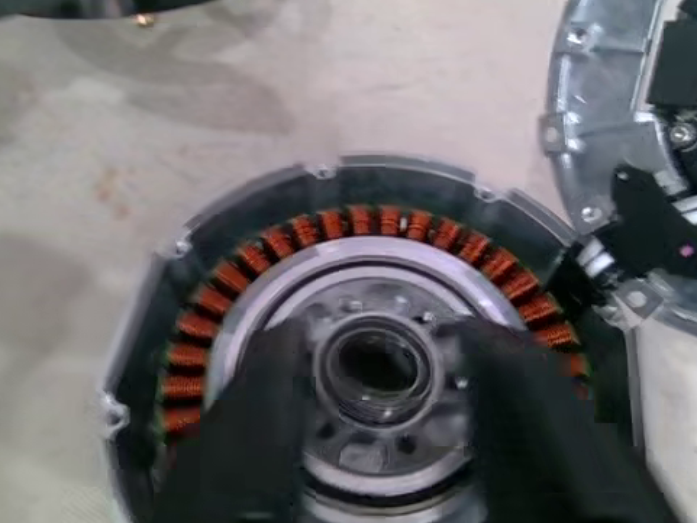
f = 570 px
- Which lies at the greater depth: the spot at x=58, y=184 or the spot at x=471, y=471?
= spot at x=58, y=184
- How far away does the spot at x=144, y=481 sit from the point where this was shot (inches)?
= 3.5
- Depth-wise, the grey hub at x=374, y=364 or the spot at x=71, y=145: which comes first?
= grey hub at x=374, y=364
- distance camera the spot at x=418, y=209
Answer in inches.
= 4.8
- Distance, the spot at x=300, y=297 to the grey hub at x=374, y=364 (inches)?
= 0.7
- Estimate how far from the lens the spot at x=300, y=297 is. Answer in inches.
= 4.1
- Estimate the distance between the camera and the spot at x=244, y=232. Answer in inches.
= 4.6
